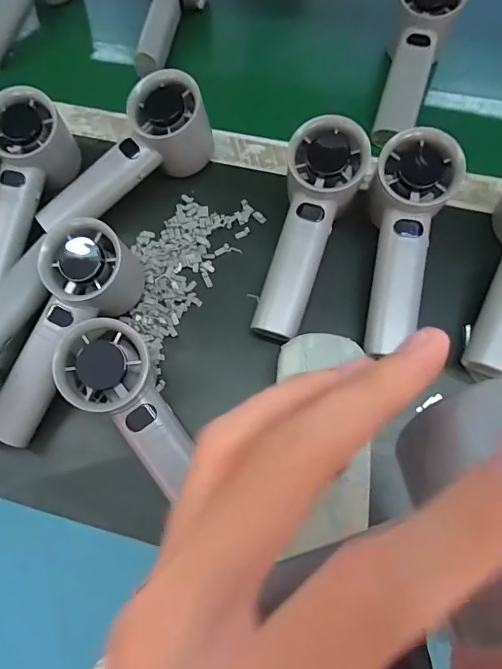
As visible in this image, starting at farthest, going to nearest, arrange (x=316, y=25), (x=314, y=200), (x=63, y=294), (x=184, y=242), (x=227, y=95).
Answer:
(x=227, y=95), (x=316, y=25), (x=184, y=242), (x=314, y=200), (x=63, y=294)

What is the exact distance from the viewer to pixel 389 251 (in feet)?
1.036

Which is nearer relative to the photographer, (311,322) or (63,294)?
(63,294)

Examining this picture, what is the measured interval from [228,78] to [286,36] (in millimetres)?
159

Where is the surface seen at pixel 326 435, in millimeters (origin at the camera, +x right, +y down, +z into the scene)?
(17, 23, 98)

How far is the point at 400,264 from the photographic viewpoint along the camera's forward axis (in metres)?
0.313

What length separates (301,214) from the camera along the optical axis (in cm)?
32.0

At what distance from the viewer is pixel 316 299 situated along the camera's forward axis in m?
0.359

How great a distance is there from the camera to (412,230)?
1.024 feet

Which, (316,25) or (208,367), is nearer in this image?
(208,367)

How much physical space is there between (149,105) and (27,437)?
0.260m

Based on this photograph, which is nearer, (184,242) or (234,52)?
(184,242)

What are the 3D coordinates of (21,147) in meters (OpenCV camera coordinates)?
(-0.176, -0.143, 0.332)

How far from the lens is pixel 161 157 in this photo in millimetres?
348

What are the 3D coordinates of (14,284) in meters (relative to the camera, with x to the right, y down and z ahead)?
(-0.177, -0.037, 0.320)

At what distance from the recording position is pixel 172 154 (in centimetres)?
35.3

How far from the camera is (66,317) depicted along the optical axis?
0.960ft

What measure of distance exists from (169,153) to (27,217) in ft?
0.402

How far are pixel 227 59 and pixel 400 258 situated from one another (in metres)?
0.963

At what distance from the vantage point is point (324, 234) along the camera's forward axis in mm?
323

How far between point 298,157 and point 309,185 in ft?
0.077

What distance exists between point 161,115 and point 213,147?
6.4 cm

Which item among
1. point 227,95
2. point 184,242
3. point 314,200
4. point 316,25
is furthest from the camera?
point 227,95
